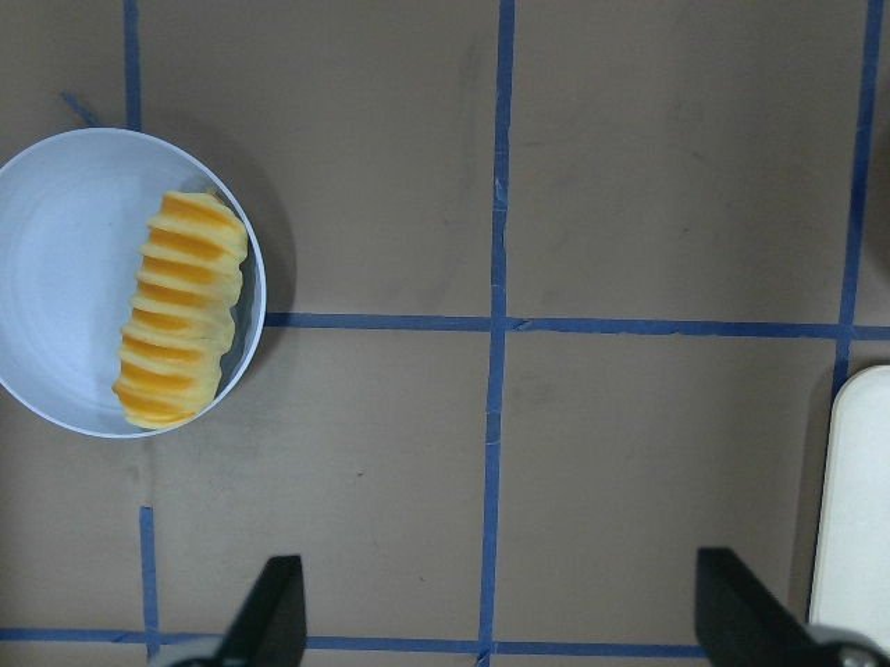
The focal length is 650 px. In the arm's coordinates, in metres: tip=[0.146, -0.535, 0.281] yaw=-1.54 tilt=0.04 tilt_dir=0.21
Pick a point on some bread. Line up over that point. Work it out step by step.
Bread: pixel (181, 327)
Going straight down, the gripper lands at: (469, 386)
Gap right in the image ≈ -0.176 m
Gap up in the image ≈ 0.047 m
Image right, in the arm's axes = (cos(yaw), sin(yaw)) = (cos(-1.54), sin(-1.54)) = (0.031, -1.000)
Image up, in the arm's axes = (-sin(yaw), cos(yaw)) = (1.000, 0.031)
Move = gap right × image right + gap up × image up = -0.176 × (0.031, -1.000) + 0.047 × (1.000, 0.031) = (0.042, 0.177) m
New position = tip + move = (0.146, -0.535) + (0.042, 0.177) = (0.188, -0.358) m
Distance to move = √(0.042² + 0.177²) = 0.182 m
Lined up already (within 0.02 m)? 0.182 ≥ 0.02, so no
